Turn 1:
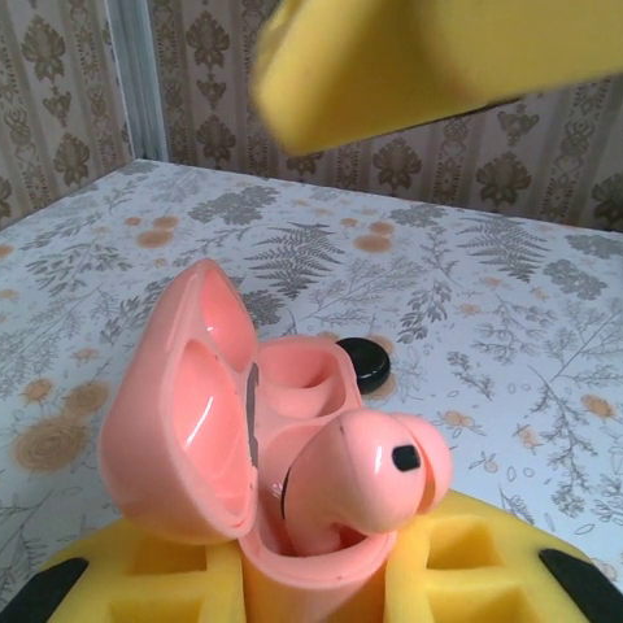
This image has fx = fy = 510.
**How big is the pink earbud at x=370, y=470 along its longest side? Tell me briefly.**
2.2 cm.

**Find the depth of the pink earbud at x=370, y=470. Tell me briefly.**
Depth: 5.4 cm.

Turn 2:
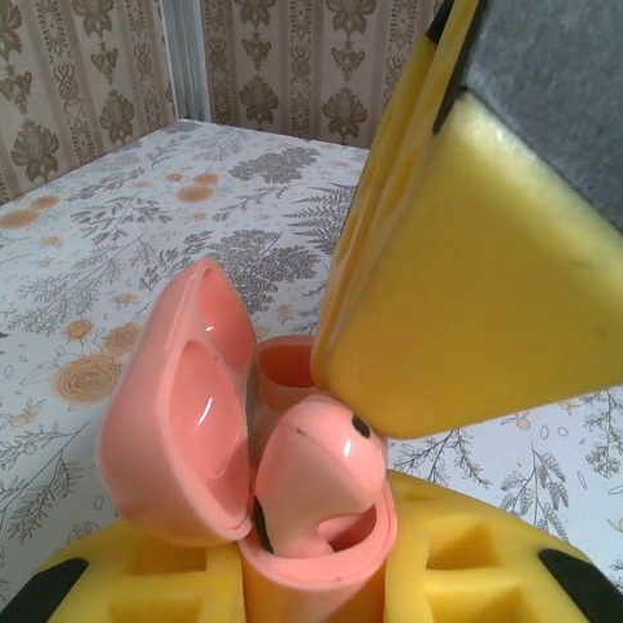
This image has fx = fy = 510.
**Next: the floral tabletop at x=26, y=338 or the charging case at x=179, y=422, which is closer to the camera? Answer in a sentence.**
The charging case is closest.

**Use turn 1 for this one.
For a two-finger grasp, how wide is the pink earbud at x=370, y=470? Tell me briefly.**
About 1.4 cm, judging by the image.

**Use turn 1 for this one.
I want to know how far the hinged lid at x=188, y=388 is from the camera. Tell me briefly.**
About 6.5 cm.

